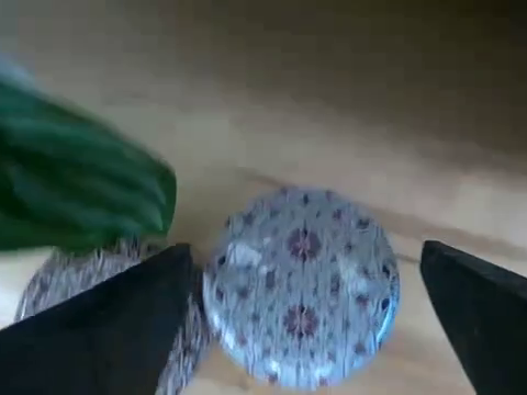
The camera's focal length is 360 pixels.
the patterned tin at (301,274) side-to-side offset from the gripper axis (m; use signs: + is right)	-0.004
the patterned tin at (301,274) vertical displacement from gripper boresight, wrist camera (m; use signs: + is down)	0.002
